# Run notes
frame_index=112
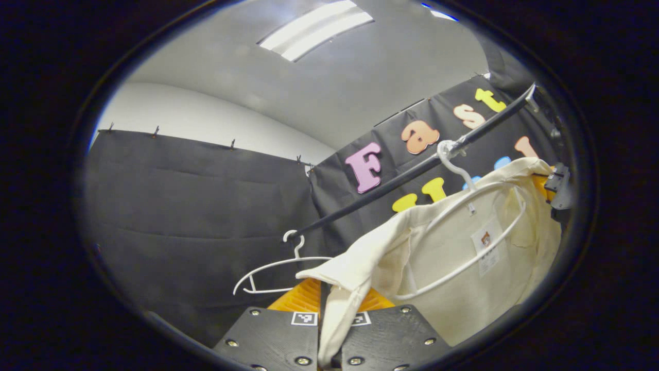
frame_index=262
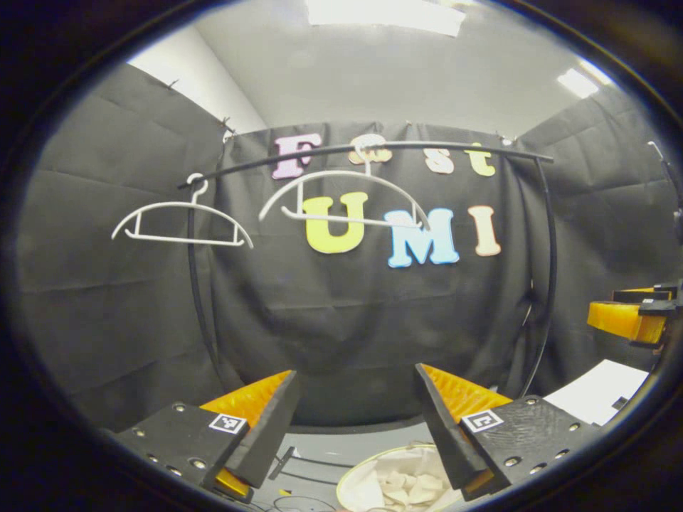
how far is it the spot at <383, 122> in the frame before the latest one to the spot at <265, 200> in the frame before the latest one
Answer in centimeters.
104.2cm

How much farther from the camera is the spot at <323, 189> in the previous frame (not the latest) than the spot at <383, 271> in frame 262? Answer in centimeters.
27.6cm

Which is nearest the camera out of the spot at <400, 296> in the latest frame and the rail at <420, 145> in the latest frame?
the rail at <420, 145> in the latest frame

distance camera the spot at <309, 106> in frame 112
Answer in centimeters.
189.1cm

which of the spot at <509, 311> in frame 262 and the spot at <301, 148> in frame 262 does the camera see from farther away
the spot at <301, 148> in frame 262

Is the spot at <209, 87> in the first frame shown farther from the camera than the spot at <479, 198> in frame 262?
yep

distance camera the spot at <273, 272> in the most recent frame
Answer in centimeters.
103.7cm

